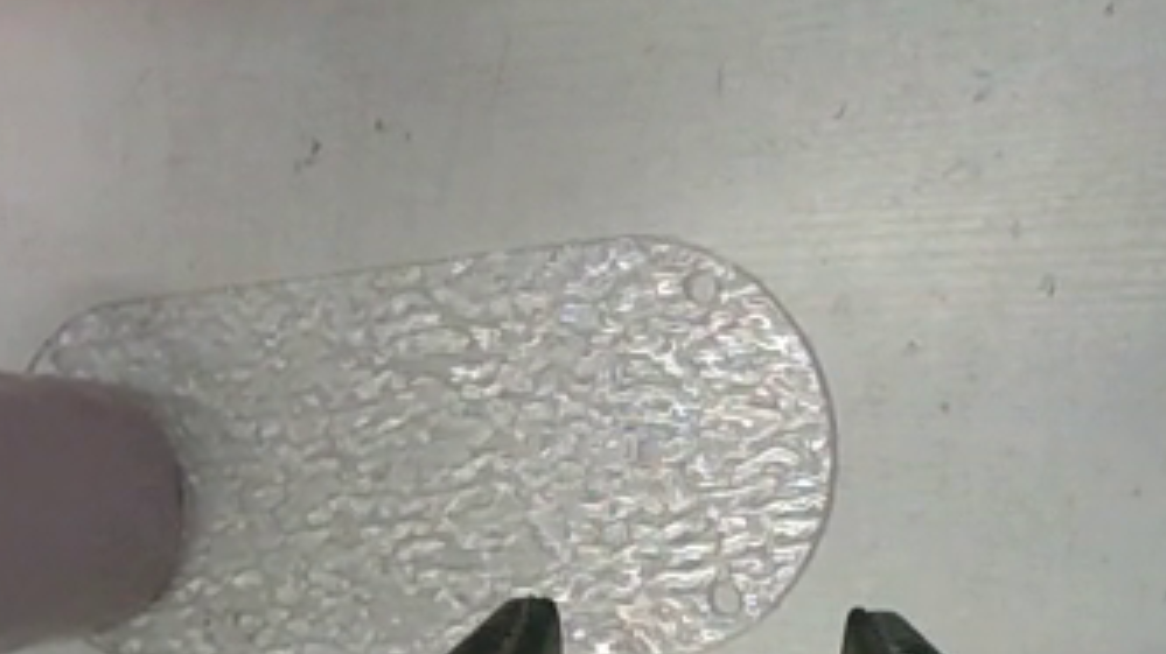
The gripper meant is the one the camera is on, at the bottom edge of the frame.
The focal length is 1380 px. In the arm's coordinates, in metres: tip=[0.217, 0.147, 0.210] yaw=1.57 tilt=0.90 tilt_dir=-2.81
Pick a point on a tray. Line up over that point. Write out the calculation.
Tray: pixel (488, 442)
Going straight down, the gripper lands at: (1028, 508)
Error right in the image: about -0.155 m
Error up in the image: about 0.015 m
Image right, in the arm's axes = (cos(yaw), sin(yaw)) = (cos(1.57), sin(1.57)) = (0.001, 1.000)
Image up, in the arm's axes = (-sin(yaw), cos(yaw)) = (-1.000, 0.001)
Move = error right * image right + error up * image up = -0.155 * (0.001, 1.000) + 0.015 * (-1.000, 0.001) = (-0.015, -0.155) m
Target = tip + move = (0.217, 0.147) + (-0.015, -0.155) = (0.202, -0.008) m
Distance to move = sqrt((-0.015)^2 + (-0.155)^2) = 0.156 m
Lined up before moving (within 0.02 m)? 0.156 >= 0.02, so no
